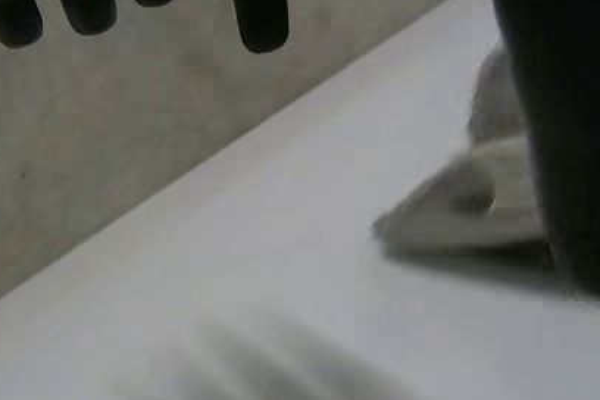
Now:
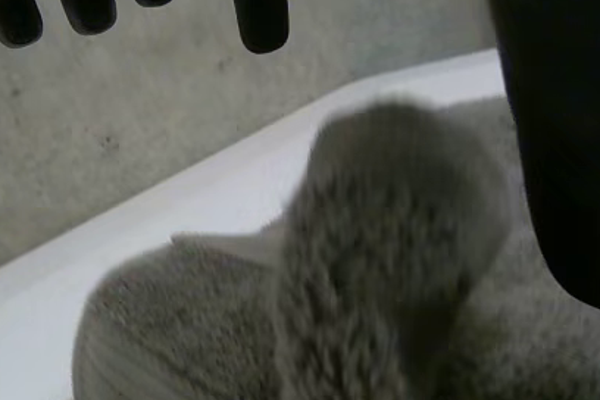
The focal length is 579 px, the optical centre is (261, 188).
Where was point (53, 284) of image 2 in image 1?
[323, 129]
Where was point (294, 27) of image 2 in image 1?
out of view
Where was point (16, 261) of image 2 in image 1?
[258, 127]
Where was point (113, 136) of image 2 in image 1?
[325, 10]
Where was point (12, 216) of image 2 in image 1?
[250, 89]
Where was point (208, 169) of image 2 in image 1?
[417, 33]
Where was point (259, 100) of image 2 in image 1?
out of view
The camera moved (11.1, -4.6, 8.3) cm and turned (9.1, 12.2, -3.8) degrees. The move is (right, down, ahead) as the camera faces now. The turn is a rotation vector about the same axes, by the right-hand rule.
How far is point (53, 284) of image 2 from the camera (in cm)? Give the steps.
Match in image 1: (323, 129)
Lens distortion: small
Corrected for the turn = (323, 129) rotated by (-9.1, -12.2, 3.8) degrees = (200, 222)
Shift in x = 200 - 53 = 147 px
Pixels from centre = 200 - 261 = -61 px
Depth = (focal length * move right - pixels from centre * move ahead) / shift = (579 * 11.1 - (-61) * 8.3) / 147 = (6426.9 - (-506.3)) / 147 = 6933.2 / 147 = 47.2 cm
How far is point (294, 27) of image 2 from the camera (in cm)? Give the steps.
Match in image 1: out of view, so can't triangulate
Depth by eye ≈ 89.3 cm
